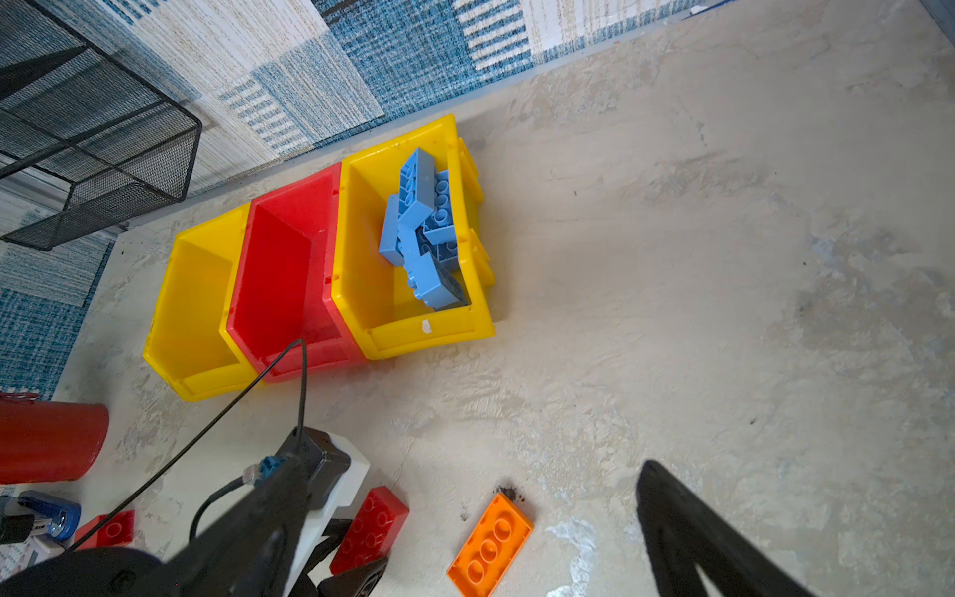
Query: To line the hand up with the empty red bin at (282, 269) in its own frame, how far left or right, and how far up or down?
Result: 215 millimetres left, 55 millimetres down
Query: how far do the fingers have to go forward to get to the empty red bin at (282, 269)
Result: 284 millimetres
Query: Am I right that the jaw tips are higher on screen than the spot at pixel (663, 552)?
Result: yes
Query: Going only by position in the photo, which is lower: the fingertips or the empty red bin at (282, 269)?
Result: the fingertips
